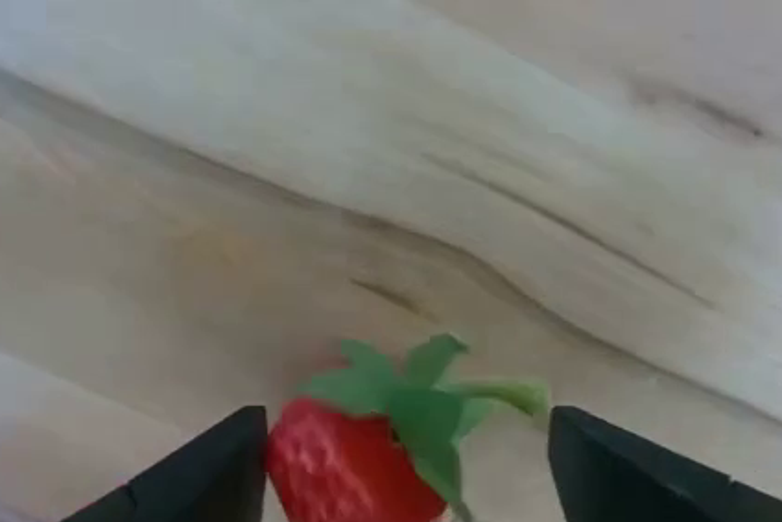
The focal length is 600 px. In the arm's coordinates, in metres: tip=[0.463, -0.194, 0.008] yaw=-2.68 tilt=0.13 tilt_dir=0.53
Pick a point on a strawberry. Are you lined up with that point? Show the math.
Strawberry: pixel (356, 478)
Spot straight below the gripper: (427, 433)
Offset right in the image ≈ -0.010 m
Offset up in the image ≈ 0.002 m
Image right, in the arm's axes = (cos(yaw), sin(yaw)) = (cos(-2.68), sin(-2.68)) = (-0.895, -0.445)
Image up, in the arm's axes = (-sin(yaw), cos(yaw)) = (0.445, -0.895)
Move = offset right * image right + offset up * image up = -0.010 * (-0.895, -0.445) + 0.002 * (0.445, -0.895) = (0.010, 0.003) m
Target = tip + move = (0.463, -0.194) + (0.010, 0.003) = (0.473, -0.191) m
Distance to move = sqrt(0.010^2 + 0.003^2) = 0.010 m
Lined up (within 0.02 m)? 0.010 < 0.02, so yes
